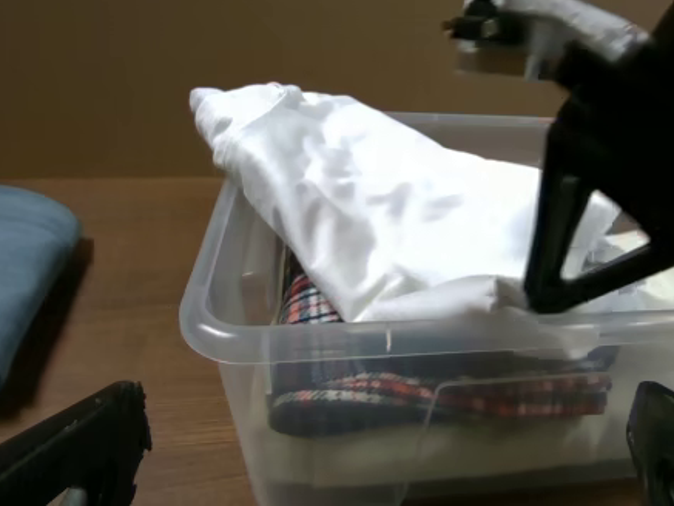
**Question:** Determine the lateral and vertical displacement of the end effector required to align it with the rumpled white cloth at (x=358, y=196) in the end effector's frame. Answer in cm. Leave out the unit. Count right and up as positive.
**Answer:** (-1.8, -3.3)

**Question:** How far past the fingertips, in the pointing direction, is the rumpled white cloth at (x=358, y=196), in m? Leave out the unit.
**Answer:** 0.184

